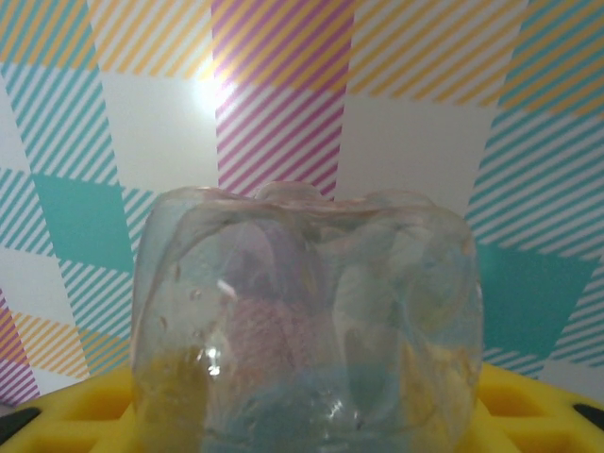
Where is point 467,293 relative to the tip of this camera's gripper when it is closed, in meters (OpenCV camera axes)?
(0.121, 0.012, 0.172)

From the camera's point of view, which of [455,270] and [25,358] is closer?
[455,270]

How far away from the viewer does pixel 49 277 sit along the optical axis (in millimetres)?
372

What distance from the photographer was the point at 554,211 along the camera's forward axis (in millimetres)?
230

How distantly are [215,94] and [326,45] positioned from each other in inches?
3.13

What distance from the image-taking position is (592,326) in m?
0.258

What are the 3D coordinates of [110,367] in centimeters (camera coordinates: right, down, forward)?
(-21.1, 15.8, 41.5)

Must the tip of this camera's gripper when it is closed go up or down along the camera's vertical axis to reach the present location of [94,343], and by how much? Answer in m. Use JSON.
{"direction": "down", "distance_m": 0.091}

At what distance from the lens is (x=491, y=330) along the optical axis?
278mm

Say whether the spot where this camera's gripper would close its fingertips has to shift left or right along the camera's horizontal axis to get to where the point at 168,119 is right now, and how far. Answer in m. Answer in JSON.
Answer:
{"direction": "left", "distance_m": 0.094}

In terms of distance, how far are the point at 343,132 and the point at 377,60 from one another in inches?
1.81

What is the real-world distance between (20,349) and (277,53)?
1.520 feet

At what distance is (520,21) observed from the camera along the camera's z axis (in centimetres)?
19.2

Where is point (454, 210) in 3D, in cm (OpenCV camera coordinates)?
(10.4, -1.1, 24.5)

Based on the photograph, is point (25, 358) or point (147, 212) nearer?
point (147, 212)

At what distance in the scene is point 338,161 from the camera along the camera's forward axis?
9.78 inches

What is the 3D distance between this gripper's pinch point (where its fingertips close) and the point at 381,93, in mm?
181

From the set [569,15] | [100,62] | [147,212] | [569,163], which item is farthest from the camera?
[147,212]

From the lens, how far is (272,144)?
0.254 metres

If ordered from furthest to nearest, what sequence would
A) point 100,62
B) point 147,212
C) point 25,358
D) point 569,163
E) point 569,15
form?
point 25,358, point 147,212, point 100,62, point 569,163, point 569,15

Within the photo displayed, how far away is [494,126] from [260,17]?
15.3 cm

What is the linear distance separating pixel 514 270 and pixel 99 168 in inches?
12.64

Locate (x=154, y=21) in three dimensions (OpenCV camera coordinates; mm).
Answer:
(-92, -132, 235)

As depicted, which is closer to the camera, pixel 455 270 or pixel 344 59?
pixel 344 59

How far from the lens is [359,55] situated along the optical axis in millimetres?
217

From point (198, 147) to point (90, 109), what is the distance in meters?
0.089

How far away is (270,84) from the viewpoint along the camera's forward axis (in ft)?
0.774
